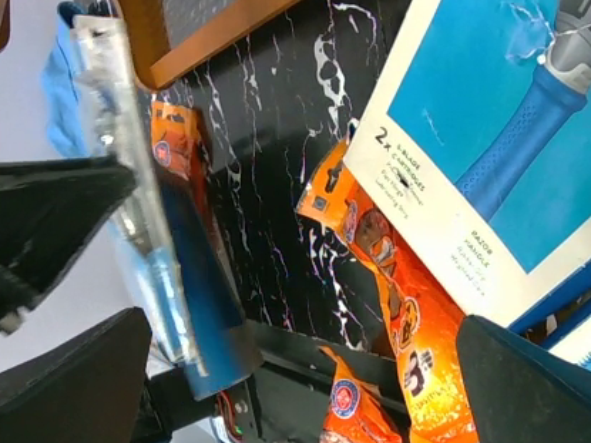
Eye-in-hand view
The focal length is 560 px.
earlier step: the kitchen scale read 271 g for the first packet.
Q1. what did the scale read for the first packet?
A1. it read 271 g.

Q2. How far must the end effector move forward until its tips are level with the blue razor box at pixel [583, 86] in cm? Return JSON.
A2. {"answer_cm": 6.4}

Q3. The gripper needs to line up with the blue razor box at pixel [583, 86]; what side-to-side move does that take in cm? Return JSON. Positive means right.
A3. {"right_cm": 8.7}

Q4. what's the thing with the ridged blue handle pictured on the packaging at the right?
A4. it's a razor.

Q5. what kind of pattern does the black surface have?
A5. white marble-like veins

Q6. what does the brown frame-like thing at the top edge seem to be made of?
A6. it looks like it's made of wood.

